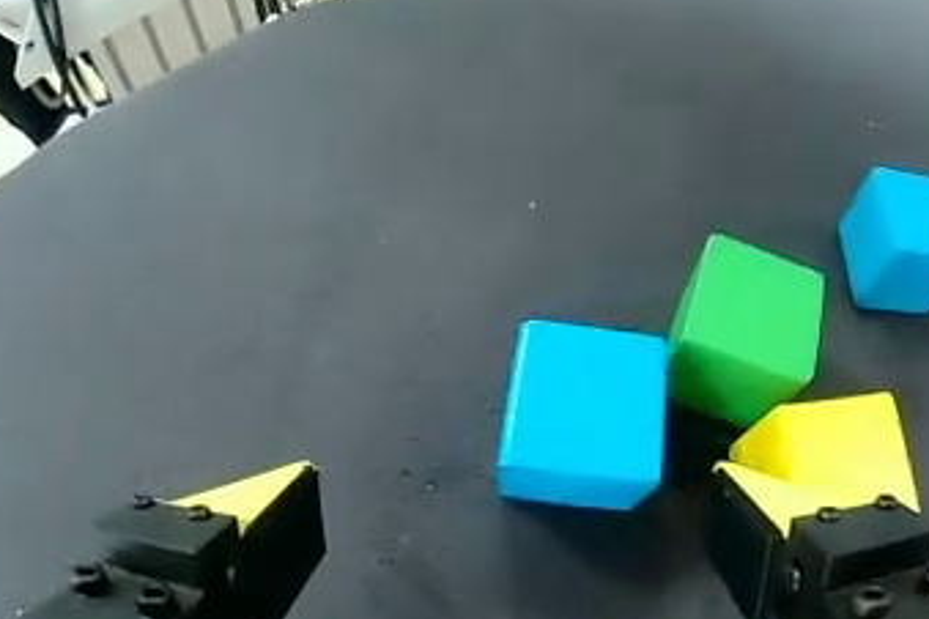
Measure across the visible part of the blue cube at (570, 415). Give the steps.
Physical size ≈ 3.1 cm
Opposite edges: (505, 407), (665, 427)
Size in pixels = √((665 − 505)² + (427 − 407)²) = 161 px
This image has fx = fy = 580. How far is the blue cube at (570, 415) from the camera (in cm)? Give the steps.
Depth = focal length × physical size / size in pixels = 580 × 3.1 / 161 = 11.2 cm
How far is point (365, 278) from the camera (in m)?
0.153
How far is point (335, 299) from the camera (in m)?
0.149
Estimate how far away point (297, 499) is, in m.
0.094
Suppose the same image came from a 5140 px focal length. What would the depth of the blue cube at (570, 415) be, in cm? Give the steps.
Depth = focal length × physical size / size in pixels = 5140 × 3.1 / 161 = 99.0 cm
